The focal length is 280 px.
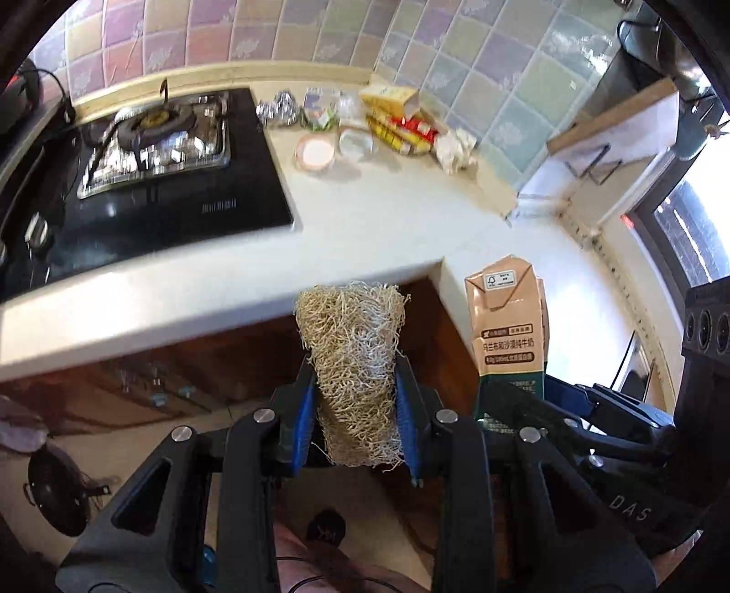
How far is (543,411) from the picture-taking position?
8.9 centimetres

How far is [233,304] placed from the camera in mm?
231

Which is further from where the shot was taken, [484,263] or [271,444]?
[484,263]

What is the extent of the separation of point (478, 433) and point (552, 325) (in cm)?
37.2

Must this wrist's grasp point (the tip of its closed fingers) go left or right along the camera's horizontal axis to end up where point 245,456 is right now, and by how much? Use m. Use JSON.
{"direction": "left", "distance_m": 0.027}

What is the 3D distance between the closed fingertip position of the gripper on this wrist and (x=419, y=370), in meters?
0.337

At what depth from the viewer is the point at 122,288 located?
0.200 meters

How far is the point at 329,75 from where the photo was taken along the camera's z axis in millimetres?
567

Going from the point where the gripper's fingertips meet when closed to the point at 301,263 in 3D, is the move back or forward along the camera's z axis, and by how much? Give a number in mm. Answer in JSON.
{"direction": "forward", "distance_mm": 141}

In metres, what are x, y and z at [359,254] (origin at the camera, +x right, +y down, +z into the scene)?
(0.002, -0.037, 0.298)

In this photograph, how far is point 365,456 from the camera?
4.17 inches

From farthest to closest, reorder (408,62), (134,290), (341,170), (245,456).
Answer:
1. (408,62)
2. (341,170)
3. (134,290)
4. (245,456)

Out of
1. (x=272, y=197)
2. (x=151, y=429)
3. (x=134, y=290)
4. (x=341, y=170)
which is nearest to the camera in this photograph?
(x=134, y=290)

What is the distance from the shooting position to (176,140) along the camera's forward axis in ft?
0.941

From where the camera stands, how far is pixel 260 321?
0.884 ft

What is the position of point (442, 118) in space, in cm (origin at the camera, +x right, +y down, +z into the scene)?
(17.3, -34.9, 48.4)

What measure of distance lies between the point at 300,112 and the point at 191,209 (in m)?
0.259

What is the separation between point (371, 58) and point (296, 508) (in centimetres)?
133.6

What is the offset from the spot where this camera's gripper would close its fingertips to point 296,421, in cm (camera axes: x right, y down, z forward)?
(-1.7, 0.3, -5.8)

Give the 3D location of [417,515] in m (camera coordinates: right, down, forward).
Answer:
(0.162, 0.617, 0.579)

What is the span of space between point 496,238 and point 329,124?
1.061 ft

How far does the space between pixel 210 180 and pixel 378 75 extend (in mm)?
580

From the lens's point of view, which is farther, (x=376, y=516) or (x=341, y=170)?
(x=376, y=516)

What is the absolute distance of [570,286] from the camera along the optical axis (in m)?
0.410

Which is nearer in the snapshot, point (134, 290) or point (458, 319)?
point (134, 290)

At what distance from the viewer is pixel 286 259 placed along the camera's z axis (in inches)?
10.59

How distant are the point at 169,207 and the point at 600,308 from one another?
2.417ft
